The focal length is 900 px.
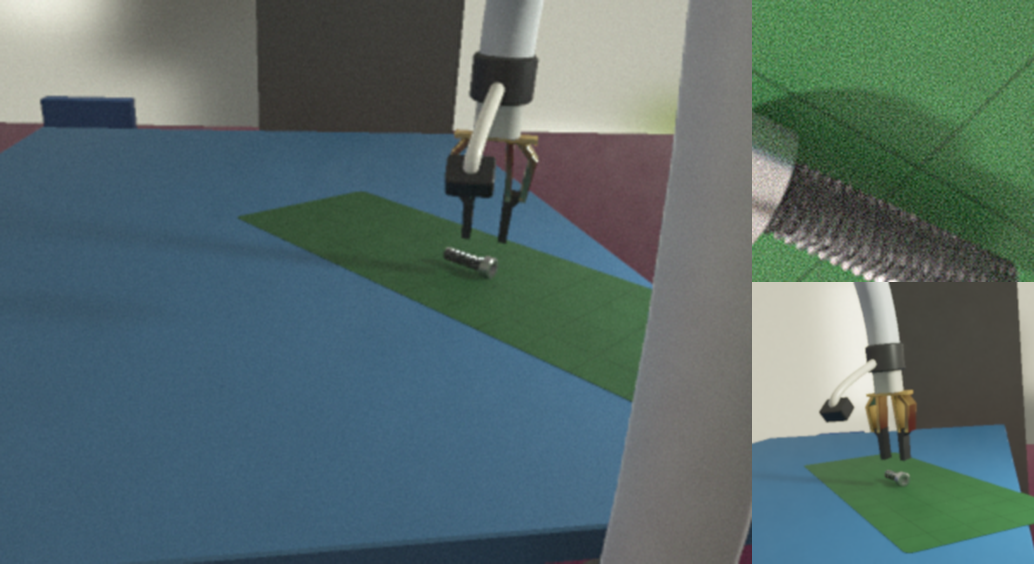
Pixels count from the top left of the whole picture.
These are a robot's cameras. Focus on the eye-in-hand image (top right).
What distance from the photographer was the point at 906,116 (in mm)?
176

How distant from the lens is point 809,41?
6.47 inches

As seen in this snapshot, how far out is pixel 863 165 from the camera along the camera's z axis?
7.24 inches

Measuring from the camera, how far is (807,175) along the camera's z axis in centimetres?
17.1

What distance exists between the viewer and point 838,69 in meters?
0.168

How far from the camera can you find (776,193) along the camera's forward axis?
160 mm
